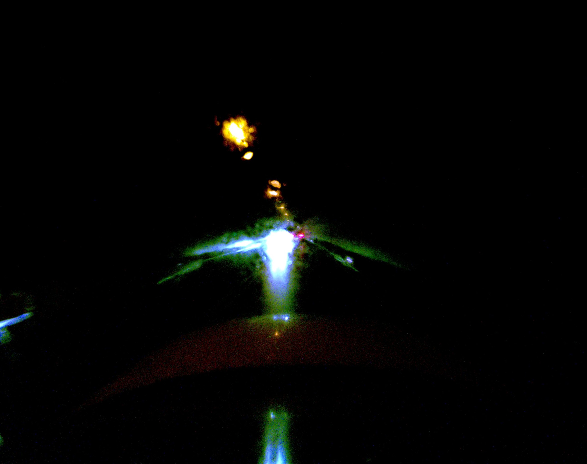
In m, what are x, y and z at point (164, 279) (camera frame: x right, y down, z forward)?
(-2.38, 0.87, 3.92)

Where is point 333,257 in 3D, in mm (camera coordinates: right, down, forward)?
(2032, 1486, 12419)

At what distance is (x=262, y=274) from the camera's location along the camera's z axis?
27.4 feet

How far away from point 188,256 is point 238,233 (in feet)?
67.8

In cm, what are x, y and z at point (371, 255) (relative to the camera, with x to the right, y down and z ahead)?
(350, 116, 1046)

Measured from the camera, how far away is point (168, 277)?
4.11 m

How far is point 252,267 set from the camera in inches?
353

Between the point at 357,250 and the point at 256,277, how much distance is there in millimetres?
7319

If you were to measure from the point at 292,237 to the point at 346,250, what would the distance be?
1554 centimetres

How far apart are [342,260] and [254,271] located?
158 inches

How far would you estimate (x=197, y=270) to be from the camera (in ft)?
16.9

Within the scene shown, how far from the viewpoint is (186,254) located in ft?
14.8

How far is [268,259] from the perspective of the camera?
40.0 ft

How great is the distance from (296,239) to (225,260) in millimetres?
23357

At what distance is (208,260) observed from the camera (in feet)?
19.1

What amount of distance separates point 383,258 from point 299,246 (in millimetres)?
20824

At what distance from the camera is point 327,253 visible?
14.8 m

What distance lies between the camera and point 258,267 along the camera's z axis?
376 inches
